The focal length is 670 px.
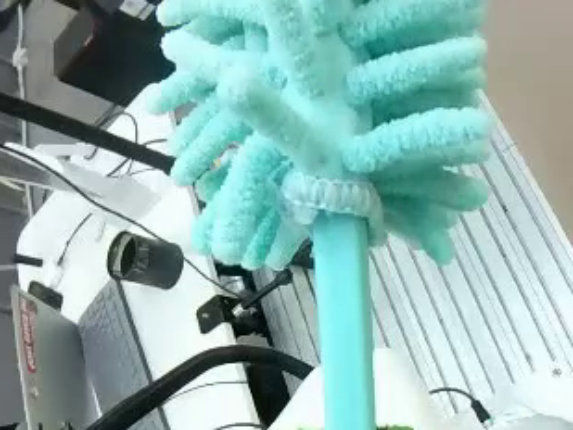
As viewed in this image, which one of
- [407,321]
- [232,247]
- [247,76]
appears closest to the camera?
[247,76]

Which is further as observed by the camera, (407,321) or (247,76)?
(407,321)

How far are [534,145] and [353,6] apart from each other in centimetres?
59.1

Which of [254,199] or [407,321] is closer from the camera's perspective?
[254,199]

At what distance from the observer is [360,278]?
0.12 metres

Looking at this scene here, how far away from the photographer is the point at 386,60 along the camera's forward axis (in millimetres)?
114

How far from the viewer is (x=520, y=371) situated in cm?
61.5

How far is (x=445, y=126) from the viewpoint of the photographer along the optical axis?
111 mm

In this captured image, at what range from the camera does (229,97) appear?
10.7 centimetres

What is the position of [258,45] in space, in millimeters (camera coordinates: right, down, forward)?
(-5, -31, 119)

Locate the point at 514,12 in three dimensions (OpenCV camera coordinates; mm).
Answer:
(248, -231, 698)

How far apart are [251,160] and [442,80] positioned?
3.7cm

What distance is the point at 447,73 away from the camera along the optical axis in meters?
0.11

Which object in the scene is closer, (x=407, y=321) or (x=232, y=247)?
(x=232, y=247)

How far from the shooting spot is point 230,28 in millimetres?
123

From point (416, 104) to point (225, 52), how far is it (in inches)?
1.41

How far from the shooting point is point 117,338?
96.1cm

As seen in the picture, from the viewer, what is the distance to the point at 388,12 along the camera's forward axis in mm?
114

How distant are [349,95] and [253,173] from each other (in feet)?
0.07

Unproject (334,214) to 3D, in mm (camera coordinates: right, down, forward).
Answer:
(8, 0, 118)

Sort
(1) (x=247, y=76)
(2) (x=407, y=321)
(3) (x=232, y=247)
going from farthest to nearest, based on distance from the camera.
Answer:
(2) (x=407, y=321) > (3) (x=232, y=247) > (1) (x=247, y=76)

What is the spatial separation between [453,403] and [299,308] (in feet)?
0.80
